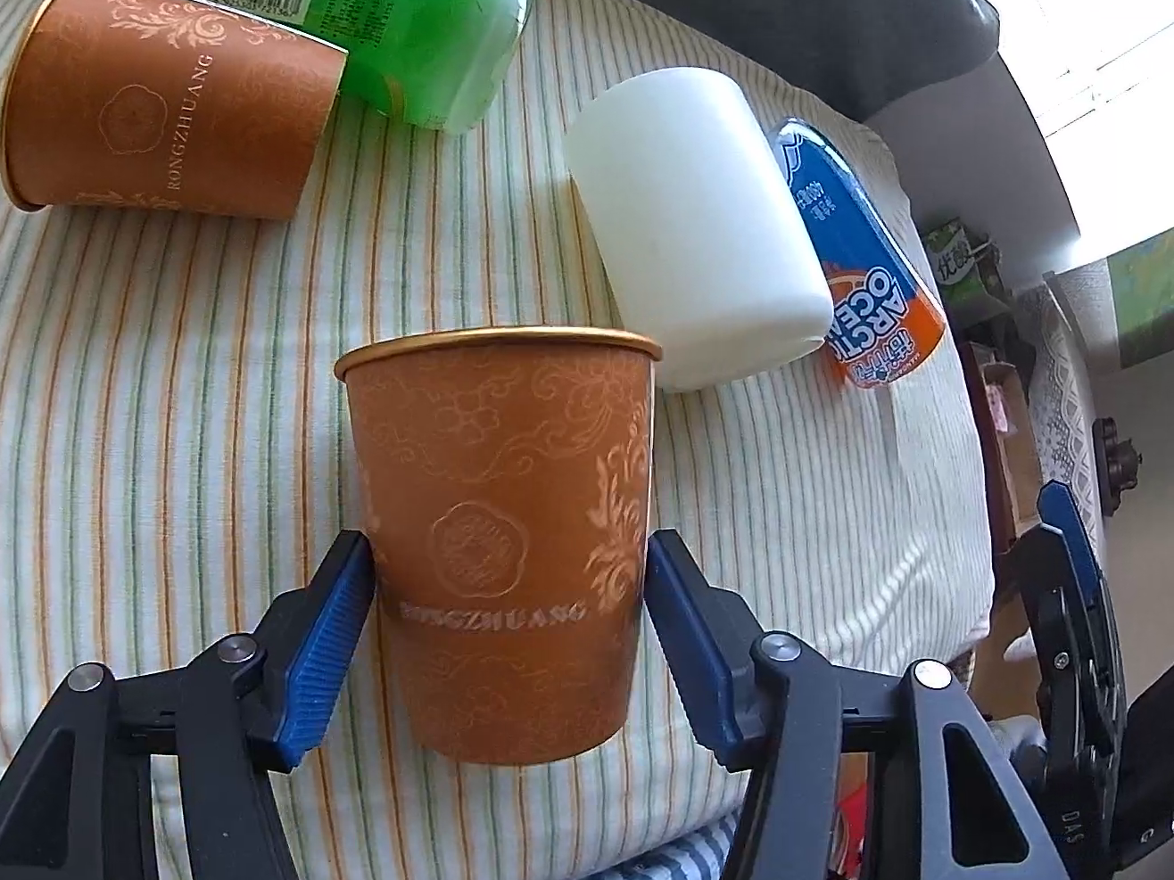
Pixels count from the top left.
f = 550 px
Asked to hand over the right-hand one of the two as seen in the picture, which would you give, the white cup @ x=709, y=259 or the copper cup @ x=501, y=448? the white cup
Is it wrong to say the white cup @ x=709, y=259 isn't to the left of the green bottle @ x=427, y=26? no
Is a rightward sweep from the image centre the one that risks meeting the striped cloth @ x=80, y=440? no
